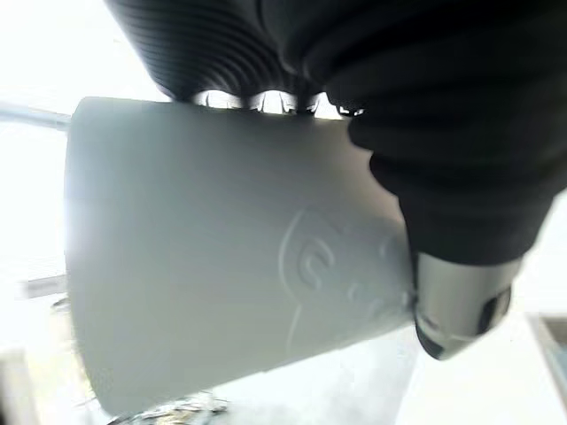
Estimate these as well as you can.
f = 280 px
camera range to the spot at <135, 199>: 6.6 cm
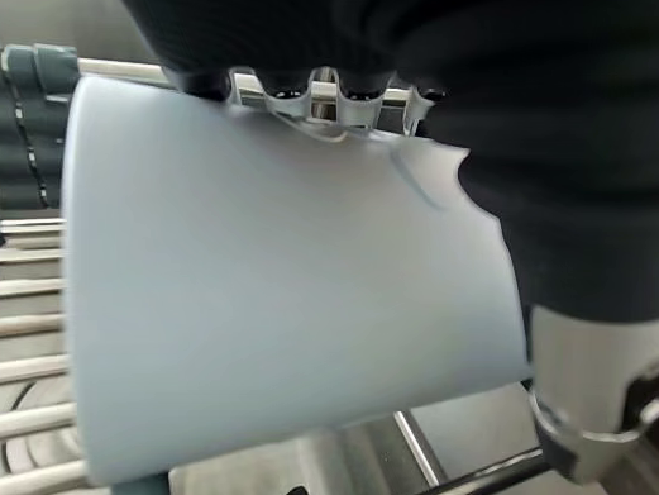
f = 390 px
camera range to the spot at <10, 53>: 12.7 cm
